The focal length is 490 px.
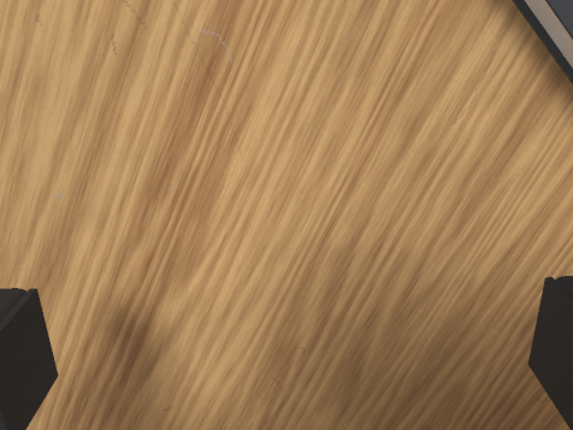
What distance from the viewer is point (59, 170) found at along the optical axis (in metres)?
0.108

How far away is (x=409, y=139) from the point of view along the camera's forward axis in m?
0.107

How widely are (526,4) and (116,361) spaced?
128 mm

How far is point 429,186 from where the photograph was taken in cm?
11.2

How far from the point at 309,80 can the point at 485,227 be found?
2.18 inches

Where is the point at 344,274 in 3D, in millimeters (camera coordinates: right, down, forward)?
(15, 15, 122)

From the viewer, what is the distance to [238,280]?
122 millimetres

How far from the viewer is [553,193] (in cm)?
11.3

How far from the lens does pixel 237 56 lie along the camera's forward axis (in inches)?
3.86

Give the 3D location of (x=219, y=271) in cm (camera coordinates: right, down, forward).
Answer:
(-1.6, 1.4, 12.1)

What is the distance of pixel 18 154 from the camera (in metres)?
0.106

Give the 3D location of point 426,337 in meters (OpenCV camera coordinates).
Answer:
(0.037, 0.033, 0.131)

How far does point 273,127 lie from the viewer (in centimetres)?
10.5

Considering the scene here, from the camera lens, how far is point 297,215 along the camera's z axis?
11.4cm
